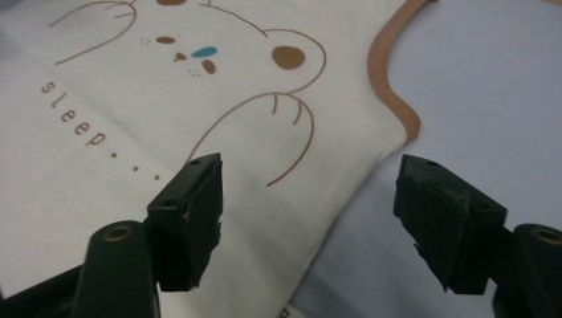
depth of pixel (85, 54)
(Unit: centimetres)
Maybe 18.5 cm.
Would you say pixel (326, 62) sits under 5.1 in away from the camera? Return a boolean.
False
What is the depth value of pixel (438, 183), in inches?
Roughly 3.1 in.
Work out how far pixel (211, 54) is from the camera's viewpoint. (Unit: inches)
Maybe 7.2 in.
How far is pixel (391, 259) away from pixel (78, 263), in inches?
approx 5.0 in
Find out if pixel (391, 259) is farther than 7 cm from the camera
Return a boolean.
True
